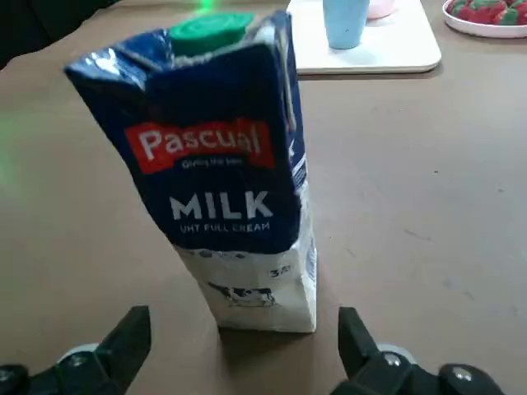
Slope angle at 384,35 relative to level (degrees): 1
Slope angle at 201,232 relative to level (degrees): 82
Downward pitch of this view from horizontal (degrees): 46
